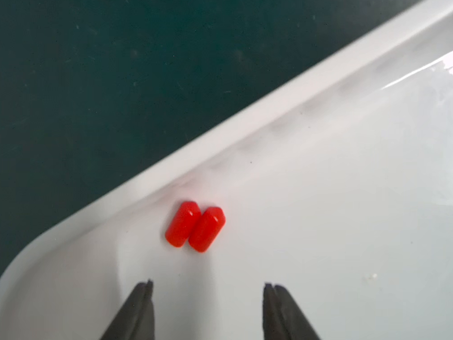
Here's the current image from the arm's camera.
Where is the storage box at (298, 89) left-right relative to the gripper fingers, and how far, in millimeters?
right: 19 mm
